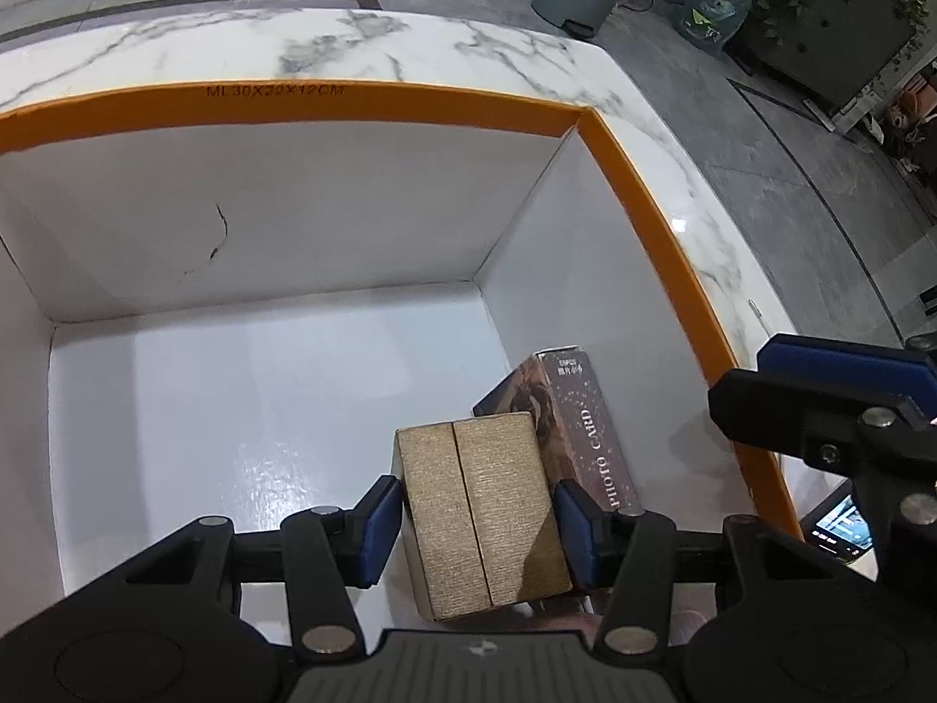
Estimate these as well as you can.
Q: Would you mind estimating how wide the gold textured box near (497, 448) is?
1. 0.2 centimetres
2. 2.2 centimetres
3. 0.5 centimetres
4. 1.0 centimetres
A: 2.
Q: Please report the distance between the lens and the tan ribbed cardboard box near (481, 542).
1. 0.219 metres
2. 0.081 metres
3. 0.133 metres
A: 3.
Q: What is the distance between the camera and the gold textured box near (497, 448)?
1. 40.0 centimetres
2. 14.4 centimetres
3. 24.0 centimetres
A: 2.
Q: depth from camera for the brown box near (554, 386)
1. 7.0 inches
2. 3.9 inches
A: 1.
